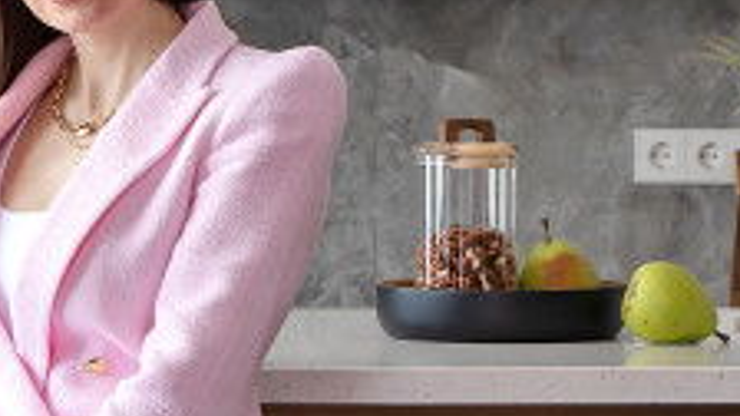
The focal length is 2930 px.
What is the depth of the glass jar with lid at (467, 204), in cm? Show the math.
Edges: (467, 116), (468, 292)
True size ≈ 17.9 cm
Size in pixels = √((468 - 467)² + (292 - 116)²) = 176 px
Distance = focal length × true size / size in pixels = 2930 × 17.9 / 176 = 298.0 cm
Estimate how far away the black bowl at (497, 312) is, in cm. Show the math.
Edges: (376, 312), (621, 312)
True size ≈ 23.2 cm
Size in pixels = 621 - 376 = 245 px
Distance = focal length × true size / size in pixels = 2930 × 23.2 / 245 = 277.5 cm
